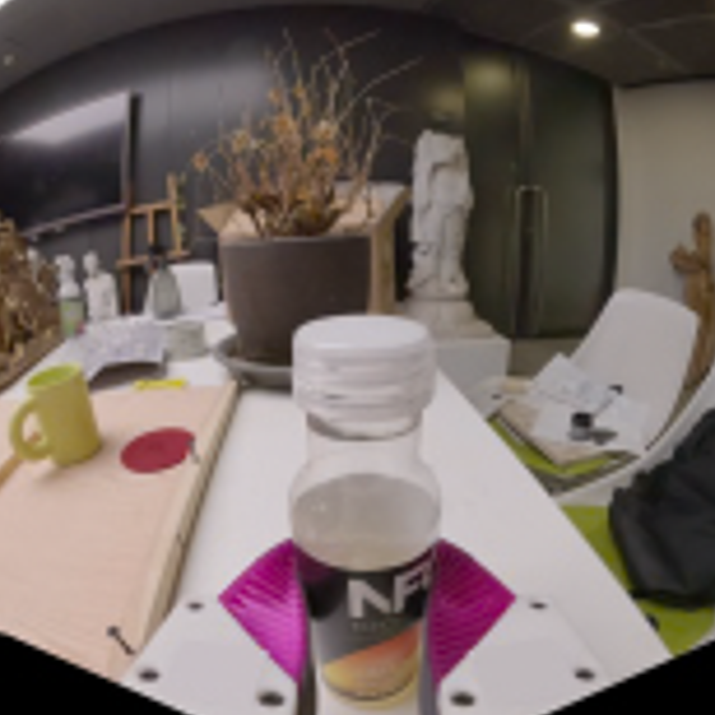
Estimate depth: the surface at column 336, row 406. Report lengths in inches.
~4 in.
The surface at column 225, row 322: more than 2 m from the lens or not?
No.
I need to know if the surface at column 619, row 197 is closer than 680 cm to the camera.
Yes.
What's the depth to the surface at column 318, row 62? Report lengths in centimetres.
~220 cm.
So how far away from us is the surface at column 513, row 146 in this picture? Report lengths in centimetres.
~276 cm.
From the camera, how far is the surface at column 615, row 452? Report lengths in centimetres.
~79 cm.
